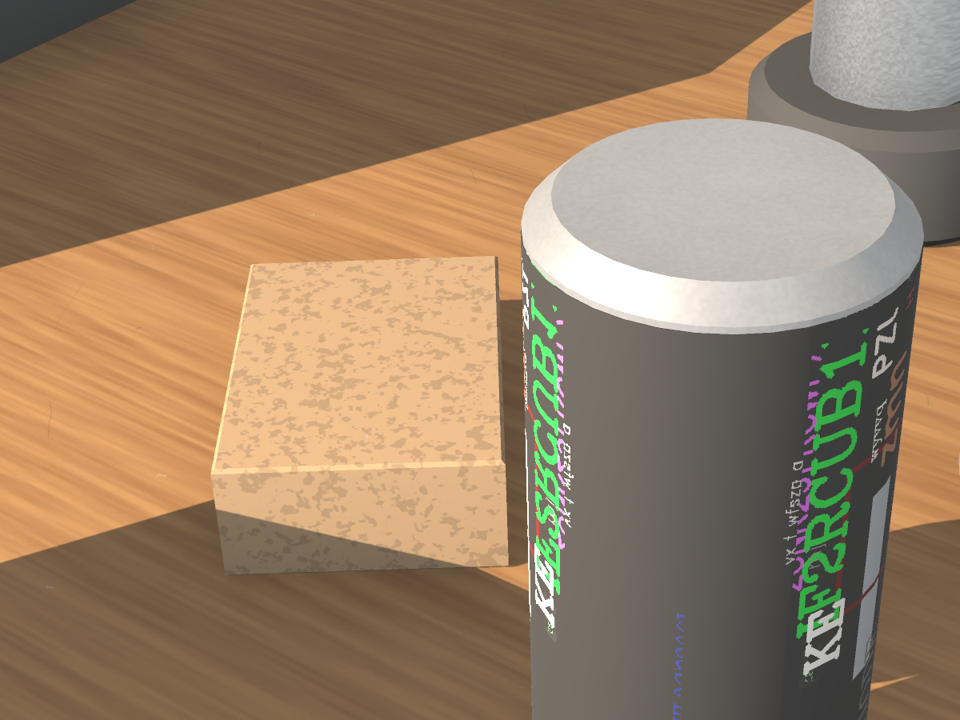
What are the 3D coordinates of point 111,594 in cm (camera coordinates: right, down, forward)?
(-7.8, 4.9, 37.7)

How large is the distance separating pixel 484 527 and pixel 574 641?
118 mm

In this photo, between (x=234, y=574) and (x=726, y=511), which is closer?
(x=726, y=511)

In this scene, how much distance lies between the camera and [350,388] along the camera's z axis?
0.387 meters

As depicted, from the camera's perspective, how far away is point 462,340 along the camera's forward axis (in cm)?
40.2

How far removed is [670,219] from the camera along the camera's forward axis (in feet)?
0.754

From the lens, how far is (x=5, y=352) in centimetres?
45.7

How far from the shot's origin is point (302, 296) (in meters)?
0.420

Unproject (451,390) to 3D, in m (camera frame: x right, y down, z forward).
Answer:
(-0.006, 0.006, 0.386)

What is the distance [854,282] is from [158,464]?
232mm

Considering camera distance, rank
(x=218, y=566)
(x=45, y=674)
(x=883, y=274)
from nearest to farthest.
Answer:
(x=883, y=274), (x=45, y=674), (x=218, y=566)

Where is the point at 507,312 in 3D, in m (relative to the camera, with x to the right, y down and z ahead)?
(0.007, -0.012, 0.465)

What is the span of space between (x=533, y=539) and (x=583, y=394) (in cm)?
3.7

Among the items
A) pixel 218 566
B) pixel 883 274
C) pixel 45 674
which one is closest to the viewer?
pixel 883 274

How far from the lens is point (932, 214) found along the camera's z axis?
0.475 m

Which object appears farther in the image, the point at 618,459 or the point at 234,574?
the point at 234,574

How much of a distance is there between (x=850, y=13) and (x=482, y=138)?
0.128 meters

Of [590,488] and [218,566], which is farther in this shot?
[218,566]

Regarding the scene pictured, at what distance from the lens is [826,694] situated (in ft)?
0.839

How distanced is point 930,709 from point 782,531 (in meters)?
0.125

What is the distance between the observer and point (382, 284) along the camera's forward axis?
0.423m

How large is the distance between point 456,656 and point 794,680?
0.118 meters

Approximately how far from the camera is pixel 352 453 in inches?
14.48
